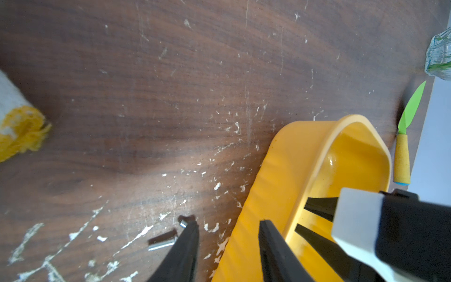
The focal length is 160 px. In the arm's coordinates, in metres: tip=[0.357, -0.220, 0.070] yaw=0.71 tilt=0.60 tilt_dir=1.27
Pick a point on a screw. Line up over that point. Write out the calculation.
Screw: at (157, 244)
Spot straight below the gripper: (196, 189)
Gap right in the picture: about -0.035 m
Gap up in the picture: about -0.038 m
Picture right, in the arm's axes = (cos(yaw), sin(yaw)) = (cos(0.71), sin(0.71)) = (0.758, 0.652)
Picture up, in the arm's axes = (-sin(yaw), cos(yaw)) = (-0.652, 0.758)
Move = gap right * picture right + gap up * picture up = -0.035 * (0.758, 0.652) + (-0.038) * (-0.652, 0.758) = (-0.002, -0.052) m
Target = tip + move = (0.357, -0.220) + (-0.002, -0.052) = (0.355, -0.272) m
Length of the move = sqrt((-0.002)^2 + (-0.052)^2) = 0.052 m
Already lined up (within 0.02 m)? 0.052 >= 0.02, so no
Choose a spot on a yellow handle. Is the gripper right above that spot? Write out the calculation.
Yellow handle: at (401, 166)
Spot straight below the gripper: (196, 189)
Gap right in the picture: about 0.445 m
Gap up in the picture: about -0.044 m (measured in the arm's xy plane; from this camera angle, the point appears above the landing spot)
Picture right, in the arm's axes = (cos(yaw), sin(yaw)) = (cos(0.71), sin(0.71)) = (0.758, 0.652)
Picture up, in the arm's axes = (-sin(yaw), cos(yaw)) = (-0.652, 0.758)
Move = gap right * picture right + gap up * picture up = 0.445 * (0.758, 0.652) + (-0.044) * (-0.652, 0.758) = (0.366, 0.257) m
Target = tip + move = (0.357, -0.220) + (0.366, 0.257) = (0.723, 0.037) m
Length of the move = sqrt(0.366^2 + 0.257^2) = 0.447 m
Lined up (within 0.02 m)? 0.447 >= 0.02, so no
